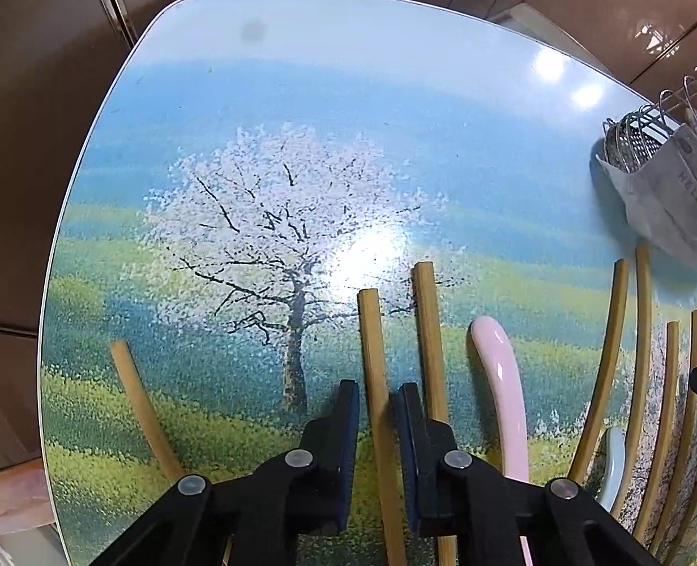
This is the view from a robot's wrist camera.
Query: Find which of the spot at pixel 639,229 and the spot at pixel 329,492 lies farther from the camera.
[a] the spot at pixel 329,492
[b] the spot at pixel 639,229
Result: [b] the spot at pixel 639,229
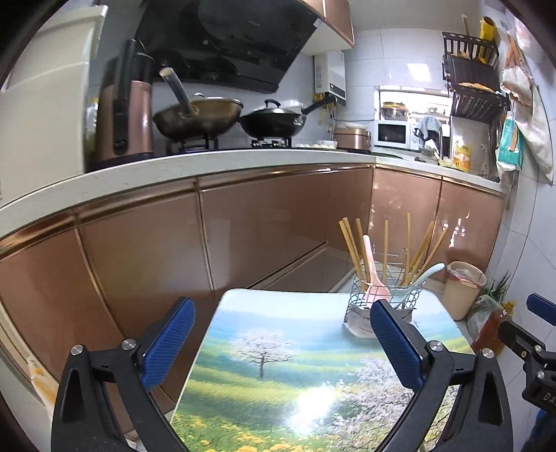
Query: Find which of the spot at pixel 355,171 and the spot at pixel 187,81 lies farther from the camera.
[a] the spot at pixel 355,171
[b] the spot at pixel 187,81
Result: [a] the spot at pixel 355,171
